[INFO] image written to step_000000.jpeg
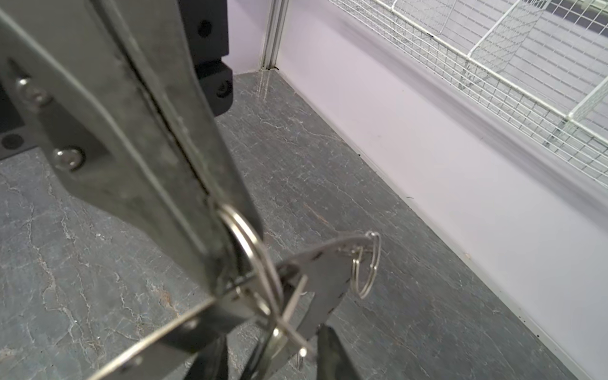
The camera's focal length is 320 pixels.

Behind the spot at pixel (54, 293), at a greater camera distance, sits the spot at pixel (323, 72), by 383 millimeters.
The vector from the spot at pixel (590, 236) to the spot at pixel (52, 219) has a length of 737 millimeters.
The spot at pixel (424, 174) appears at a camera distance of 628 millimeters.
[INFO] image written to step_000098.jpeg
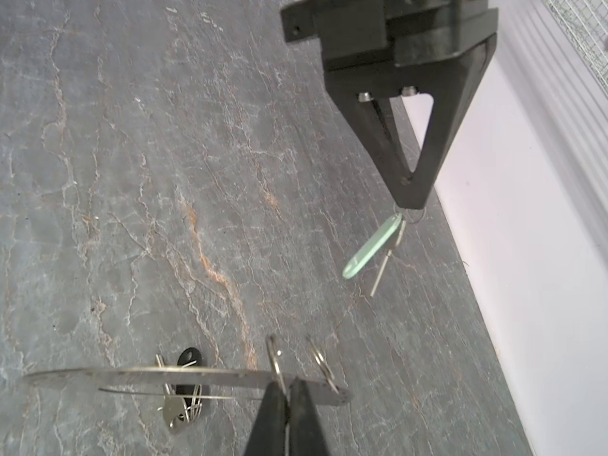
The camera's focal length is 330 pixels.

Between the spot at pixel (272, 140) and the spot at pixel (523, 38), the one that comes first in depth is the spot at pixel (272, 140).
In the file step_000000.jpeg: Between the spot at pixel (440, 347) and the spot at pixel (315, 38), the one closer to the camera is the spot at pixel (440, 347).
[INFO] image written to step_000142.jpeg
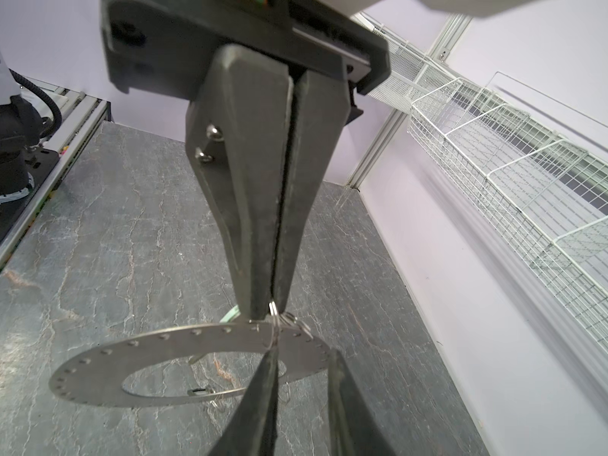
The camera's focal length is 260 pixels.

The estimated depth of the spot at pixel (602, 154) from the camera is 379 millimeters.
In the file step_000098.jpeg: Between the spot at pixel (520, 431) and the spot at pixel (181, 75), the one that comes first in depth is the spot at pixel (181, 75).
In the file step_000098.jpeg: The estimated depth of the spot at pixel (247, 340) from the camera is 301 millimeters.
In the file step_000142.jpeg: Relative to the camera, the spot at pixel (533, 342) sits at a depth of 433 millimeters.
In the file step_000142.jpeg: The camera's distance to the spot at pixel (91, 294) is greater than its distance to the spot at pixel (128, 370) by 221 millimeters.
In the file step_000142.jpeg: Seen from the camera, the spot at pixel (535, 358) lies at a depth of 427 millimeters.
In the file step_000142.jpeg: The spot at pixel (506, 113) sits 496 millimeters from the camera.
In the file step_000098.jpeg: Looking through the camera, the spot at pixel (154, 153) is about 318 millimeters away.
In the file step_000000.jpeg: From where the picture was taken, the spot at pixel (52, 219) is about 420 millimeters away.
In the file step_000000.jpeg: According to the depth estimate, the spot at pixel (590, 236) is 475 millimeters from the camera.
